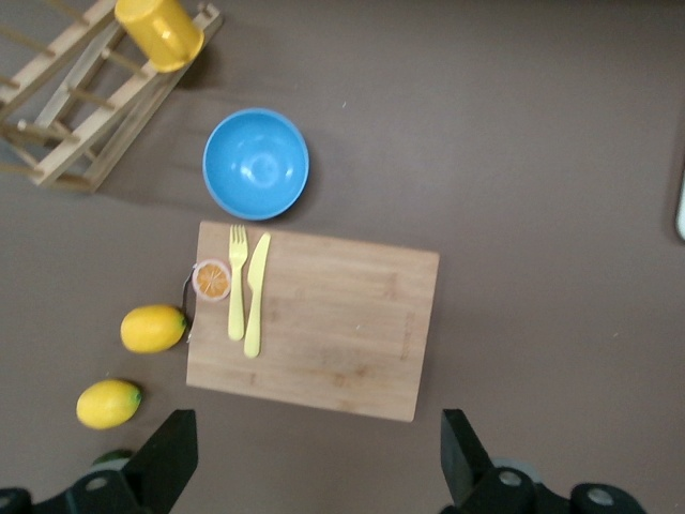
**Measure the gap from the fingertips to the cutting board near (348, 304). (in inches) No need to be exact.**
About 16 in.

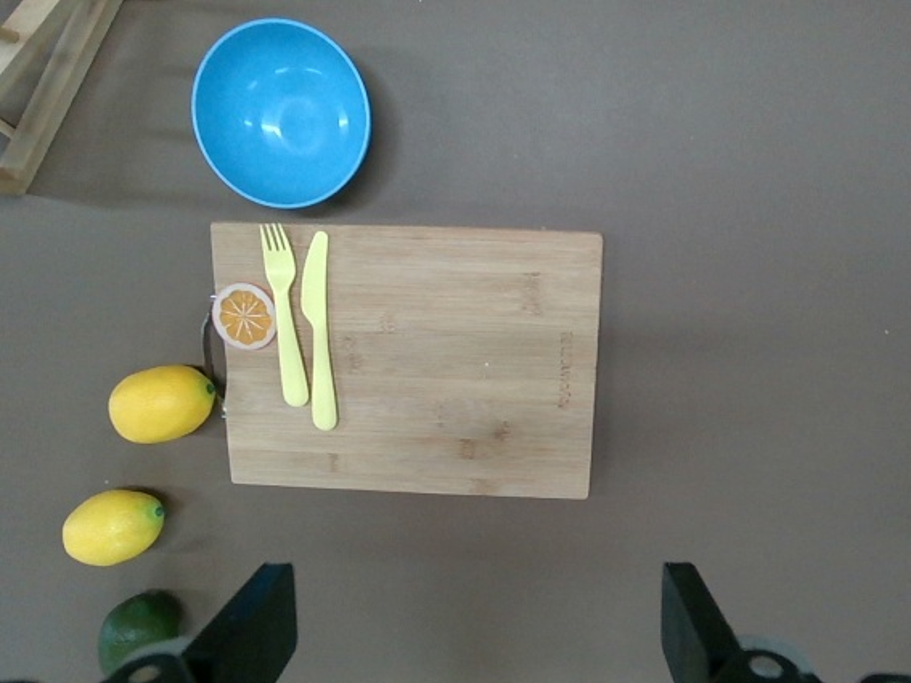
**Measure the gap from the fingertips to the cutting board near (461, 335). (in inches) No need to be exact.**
About 15 in.

